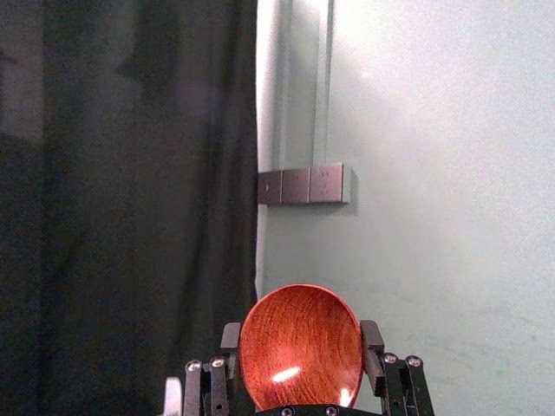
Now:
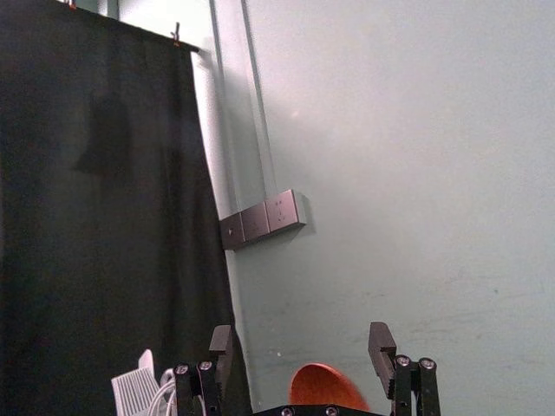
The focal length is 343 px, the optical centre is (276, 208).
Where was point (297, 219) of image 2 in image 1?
[340, 198]
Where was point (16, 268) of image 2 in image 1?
[55, 194]
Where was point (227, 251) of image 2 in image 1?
[260, 205]
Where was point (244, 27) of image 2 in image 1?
out of view
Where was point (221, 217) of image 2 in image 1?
[260, 170]
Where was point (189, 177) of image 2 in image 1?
[234, 119]
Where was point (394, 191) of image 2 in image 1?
[455, 200]
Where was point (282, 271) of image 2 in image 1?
[312, 243]
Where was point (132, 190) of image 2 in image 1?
[174, 126]
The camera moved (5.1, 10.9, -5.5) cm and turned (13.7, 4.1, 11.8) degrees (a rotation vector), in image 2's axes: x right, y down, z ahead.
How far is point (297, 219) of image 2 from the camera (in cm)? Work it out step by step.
Match in image 1: (340, 198)
Lens distortion: small
With the camera's turn undone = (340, 198) rotated by (-13.7, -4.1, -11.8) degrees = (321, 270)
Disparity in y = 270 - 219 = 51 px
Pixels from centre = 270 - 208 = 62 px
Depth = (focal length * move down - pixels from centre * move ahead) / disparity = (343 * 10.9 - 62 * (-5.5)) / 51 = (3738.7 - (-341)) / 51 = 4079.7 / 51 = 80.0 cm
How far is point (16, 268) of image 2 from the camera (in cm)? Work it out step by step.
Match in image 1: (55, 194)
Lens distortion: small
With the camera's turn undone = (55, 194) rotated by (-13.7, -4.1, -11.8) degrees = (20, 331)
Disparity in y = 331 - 268 = 63 px
Pixels from centre = 331 - 208 = 123 px
Depth = (focal length * move down - pixels from centre * move ahead) / disparity = (343 * 10.9 - 123 * (-5.5)) / 63 = (3738.7 - (-676.5)) / 63 = 4415.2 / 63 = 70.1 cm
